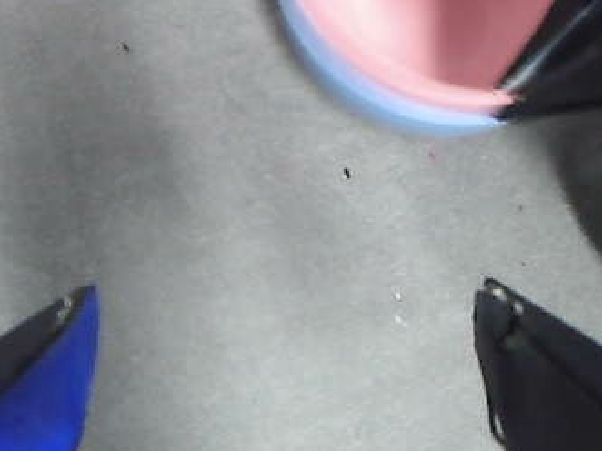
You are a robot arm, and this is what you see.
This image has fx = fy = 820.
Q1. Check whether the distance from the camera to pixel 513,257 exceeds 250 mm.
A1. Yes

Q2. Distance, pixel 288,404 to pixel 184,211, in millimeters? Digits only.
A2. 98

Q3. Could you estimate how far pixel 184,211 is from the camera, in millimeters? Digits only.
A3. 384

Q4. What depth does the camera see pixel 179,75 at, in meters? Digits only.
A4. 0.401

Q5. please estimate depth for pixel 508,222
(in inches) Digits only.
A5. 15.7

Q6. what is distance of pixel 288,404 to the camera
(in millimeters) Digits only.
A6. 368

